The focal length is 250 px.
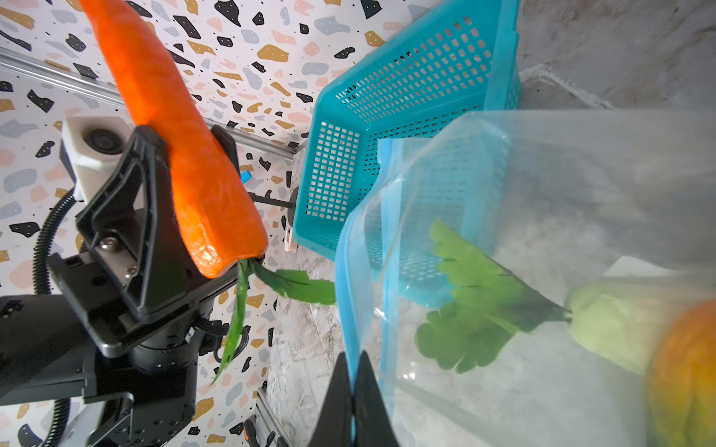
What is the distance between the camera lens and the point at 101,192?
0.413 ft

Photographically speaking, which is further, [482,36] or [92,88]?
[92,88]

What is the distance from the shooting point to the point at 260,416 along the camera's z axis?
72.6cm

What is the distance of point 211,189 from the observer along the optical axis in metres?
0.116

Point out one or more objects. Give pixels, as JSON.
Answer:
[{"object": "light blue zipper", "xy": [344, 279]}, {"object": "white radish", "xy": [604, 321]}]

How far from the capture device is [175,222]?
0.394 ft

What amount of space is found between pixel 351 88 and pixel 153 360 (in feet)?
1.266

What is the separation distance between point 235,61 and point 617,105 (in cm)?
58.8

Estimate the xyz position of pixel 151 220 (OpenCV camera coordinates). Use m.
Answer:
(-0.095, 0.000, 0.118)

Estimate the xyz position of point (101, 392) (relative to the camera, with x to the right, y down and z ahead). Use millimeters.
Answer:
(-193, 123, 192)

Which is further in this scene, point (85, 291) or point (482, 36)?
point (482, 36)

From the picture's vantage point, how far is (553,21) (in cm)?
25.3

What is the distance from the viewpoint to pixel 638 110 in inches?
7.51

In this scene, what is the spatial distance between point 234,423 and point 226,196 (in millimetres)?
895

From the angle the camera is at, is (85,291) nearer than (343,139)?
Yes

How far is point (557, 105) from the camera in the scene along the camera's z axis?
0.239 m

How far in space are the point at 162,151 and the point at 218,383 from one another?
0.838m

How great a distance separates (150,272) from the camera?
11.9 cm
